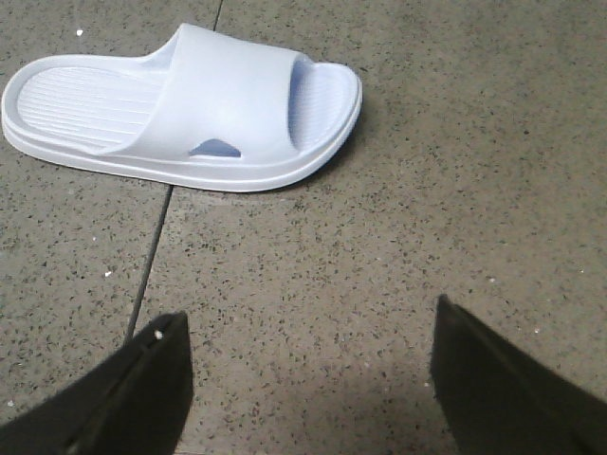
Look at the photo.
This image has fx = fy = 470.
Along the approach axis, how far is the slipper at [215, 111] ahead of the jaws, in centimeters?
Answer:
Around 18.4 cm.
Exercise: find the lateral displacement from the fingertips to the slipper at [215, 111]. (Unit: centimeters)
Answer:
5.5 cm left.
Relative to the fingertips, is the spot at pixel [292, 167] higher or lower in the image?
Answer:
Higher.
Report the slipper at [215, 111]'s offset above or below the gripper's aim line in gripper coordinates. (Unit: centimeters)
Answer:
3.2 cm up.
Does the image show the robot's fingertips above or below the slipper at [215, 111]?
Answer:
Below.
